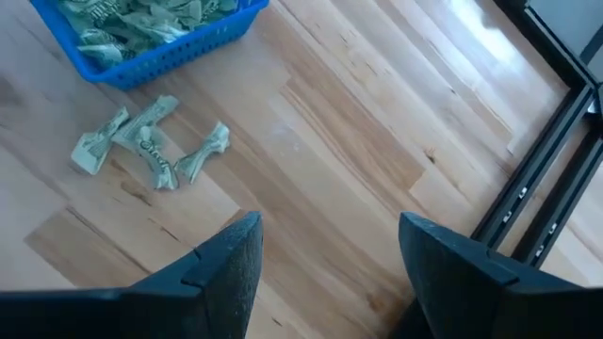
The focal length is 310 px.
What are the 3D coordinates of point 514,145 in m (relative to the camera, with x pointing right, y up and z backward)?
(0.256, 0.031, -0.369)

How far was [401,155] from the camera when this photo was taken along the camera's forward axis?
327 mm

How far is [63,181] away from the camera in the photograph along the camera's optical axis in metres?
0.24

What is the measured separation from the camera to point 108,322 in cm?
3.6

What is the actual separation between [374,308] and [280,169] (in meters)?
0.16

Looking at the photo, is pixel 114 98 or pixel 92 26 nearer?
pixel 92 26

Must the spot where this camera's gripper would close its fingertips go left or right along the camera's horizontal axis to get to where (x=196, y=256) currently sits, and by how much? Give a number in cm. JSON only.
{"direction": "left", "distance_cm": 3.6}

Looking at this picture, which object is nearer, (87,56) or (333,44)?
(87,56)

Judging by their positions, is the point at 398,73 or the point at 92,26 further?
the point at 398,73

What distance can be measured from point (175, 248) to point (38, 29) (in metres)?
0.22

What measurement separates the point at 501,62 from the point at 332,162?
26.7 centimetres

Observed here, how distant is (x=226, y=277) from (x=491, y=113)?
0.40m

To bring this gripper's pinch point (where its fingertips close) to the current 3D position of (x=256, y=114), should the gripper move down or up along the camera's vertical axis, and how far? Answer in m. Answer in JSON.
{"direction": "up", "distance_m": 0.073}

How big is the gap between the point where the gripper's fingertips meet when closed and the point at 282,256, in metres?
0.18

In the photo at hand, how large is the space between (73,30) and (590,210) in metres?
0.58

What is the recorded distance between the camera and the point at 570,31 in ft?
1.35

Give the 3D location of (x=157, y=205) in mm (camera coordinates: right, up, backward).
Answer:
(-126, -30, -260)

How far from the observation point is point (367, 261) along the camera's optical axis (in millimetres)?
302

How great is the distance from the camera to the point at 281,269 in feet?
0.92

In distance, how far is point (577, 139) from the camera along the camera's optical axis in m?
0.39

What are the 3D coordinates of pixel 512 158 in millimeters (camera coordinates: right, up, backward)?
(249, 15, -366)

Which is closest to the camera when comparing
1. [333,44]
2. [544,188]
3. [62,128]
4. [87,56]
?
[87,56]

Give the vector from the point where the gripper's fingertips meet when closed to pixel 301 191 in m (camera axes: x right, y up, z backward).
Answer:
(-0.015, -0.001, -0.185)

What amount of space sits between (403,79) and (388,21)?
0.231 ft

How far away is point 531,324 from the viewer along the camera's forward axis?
0.171ft

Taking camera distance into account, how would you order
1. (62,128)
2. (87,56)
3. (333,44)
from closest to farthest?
1. (87,56)
2. (62,128)
3. (333,44)

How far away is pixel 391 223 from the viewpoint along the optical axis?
31.4 centimetres
